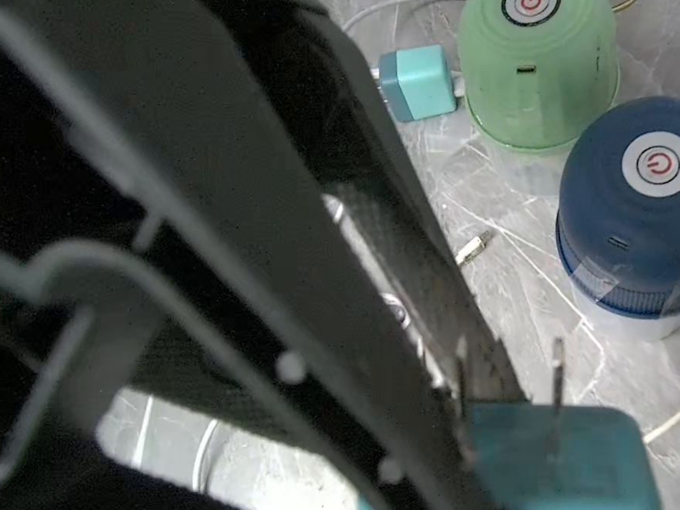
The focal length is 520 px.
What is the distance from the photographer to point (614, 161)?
0.205 m

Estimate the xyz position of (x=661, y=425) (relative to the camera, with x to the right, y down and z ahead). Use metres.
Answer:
(0.177, 0.087, 0.246)

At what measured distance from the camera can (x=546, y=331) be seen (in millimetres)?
298

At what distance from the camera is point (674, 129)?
0.647 feet

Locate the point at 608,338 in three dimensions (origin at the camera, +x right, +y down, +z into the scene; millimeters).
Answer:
(159, 45, 279)

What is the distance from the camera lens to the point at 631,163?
0.200 m

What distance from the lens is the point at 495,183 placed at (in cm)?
35.6

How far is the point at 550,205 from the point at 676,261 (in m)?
0.155

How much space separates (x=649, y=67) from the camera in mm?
340

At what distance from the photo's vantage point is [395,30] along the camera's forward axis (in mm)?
453

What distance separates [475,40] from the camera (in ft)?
0.873

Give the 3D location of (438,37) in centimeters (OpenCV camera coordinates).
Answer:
(8.2, -16.2, 43.1)

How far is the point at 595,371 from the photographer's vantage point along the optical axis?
10.81 inches
